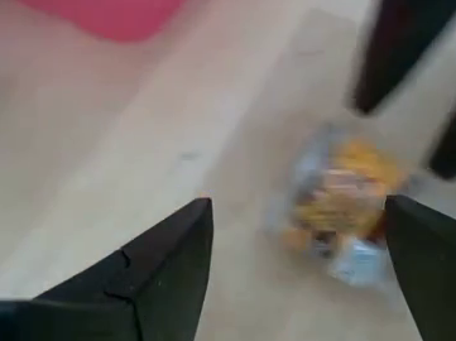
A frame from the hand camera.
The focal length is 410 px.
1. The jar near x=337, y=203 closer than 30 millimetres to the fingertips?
yep
